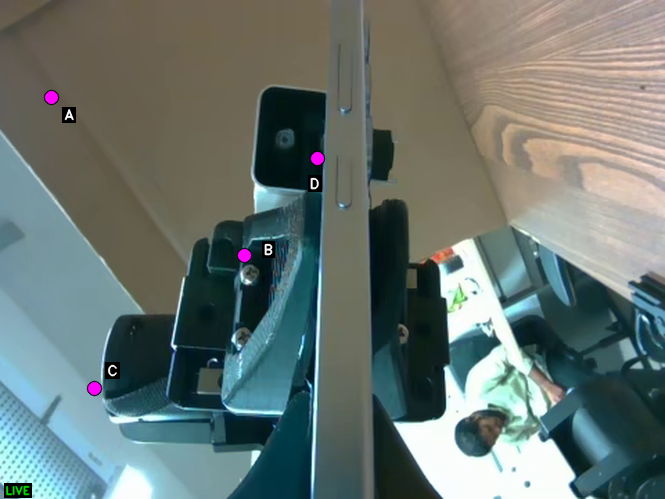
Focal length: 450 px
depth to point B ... 0.15 metres
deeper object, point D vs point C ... Point C
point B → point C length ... 2.68 metres
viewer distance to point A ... 0.76 metres
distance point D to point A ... 0.78 metres
